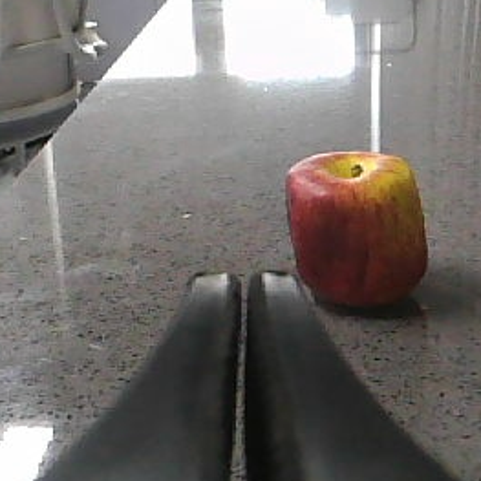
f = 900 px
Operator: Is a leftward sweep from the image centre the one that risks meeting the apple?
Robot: no
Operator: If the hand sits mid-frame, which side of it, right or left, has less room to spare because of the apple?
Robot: right
